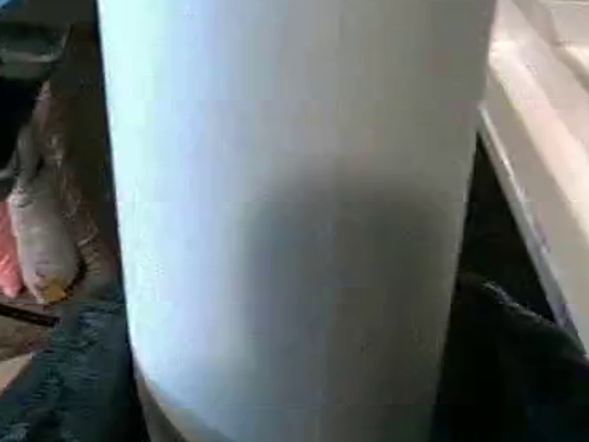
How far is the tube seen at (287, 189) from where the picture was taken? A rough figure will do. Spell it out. six centimetres
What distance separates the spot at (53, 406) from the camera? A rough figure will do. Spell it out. seven centimetres
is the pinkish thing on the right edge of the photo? no, the pinkish thing is on the left edge.
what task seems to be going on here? it's hard to tell, but the camera seems to be held right up close to a big white cylinder.
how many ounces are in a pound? 16 ounces
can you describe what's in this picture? a big smooth white cylinder with a soft shadow on it fills the middle, with dark fabric near the bottom, some pale and pinkish items in the dim area on the left, and a pale ledge on the right.
